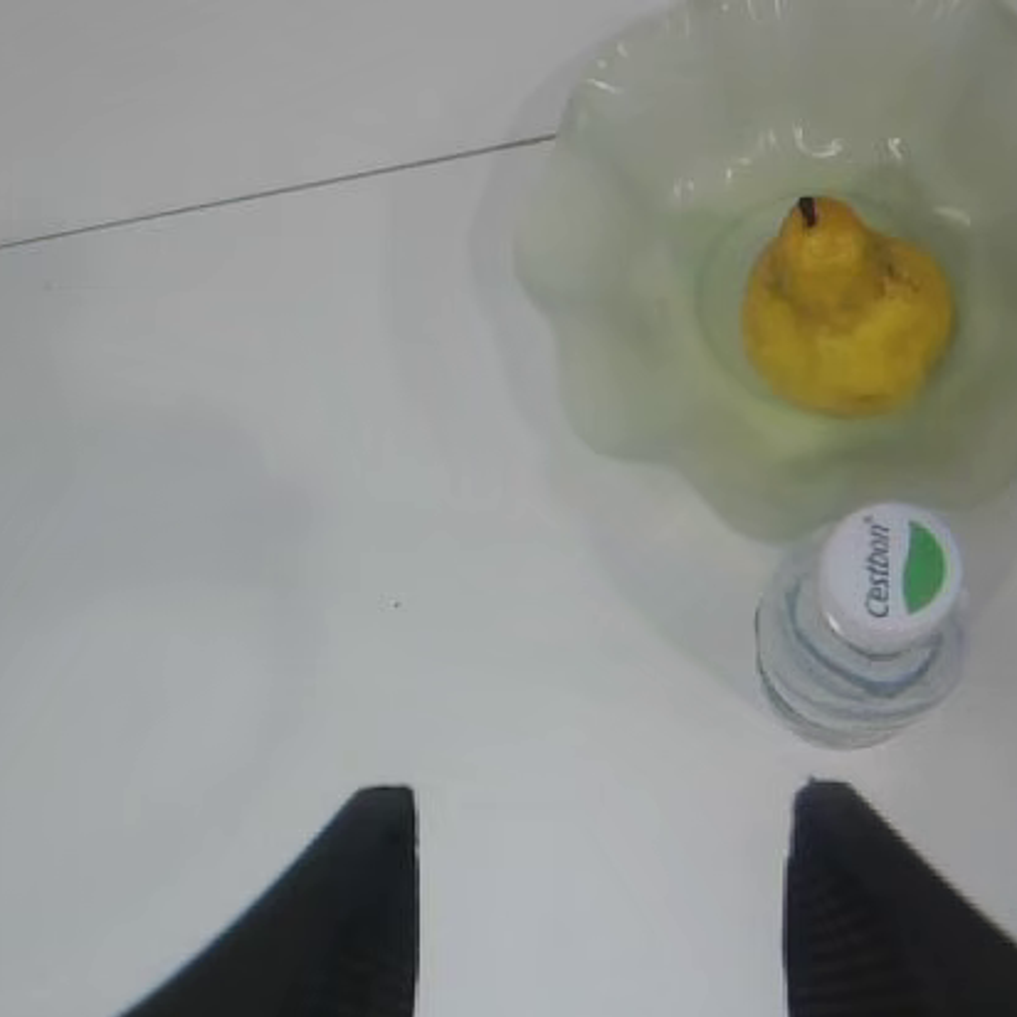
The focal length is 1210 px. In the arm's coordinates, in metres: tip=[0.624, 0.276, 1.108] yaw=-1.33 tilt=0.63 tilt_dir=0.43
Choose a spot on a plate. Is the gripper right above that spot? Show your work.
Plate: at (623, 371)
Spot straight below the gripper: (709, 865)
Offset right in the image: about -0.028 m
Offset up in the image: about 0.180 m
Image right, in the arm's axes = (cos(yaw), sin(yaw)) = (cos(-1.33), sin(-1.33)) = (0.238, -0.971)
Image up, in the arm's axes = (-sin(yaw), cos(yaw)) = (0.971, 0.238)
Move = offset right * image right + offset up * image up = -0.028 * (0.238, -0.971) + 0.180 * (0.971, 0.238) = (0.168, 0.070) m
Target = tip + move = (0.624, 0.276) + (0.168, 0.070) = (0.792, 0.346) m
Length of the move = sqrt(0.168^2 + 0.070^2) = 0.182 m
Lined up (within 0.02 m)? 0.182 >= 0.02, so no
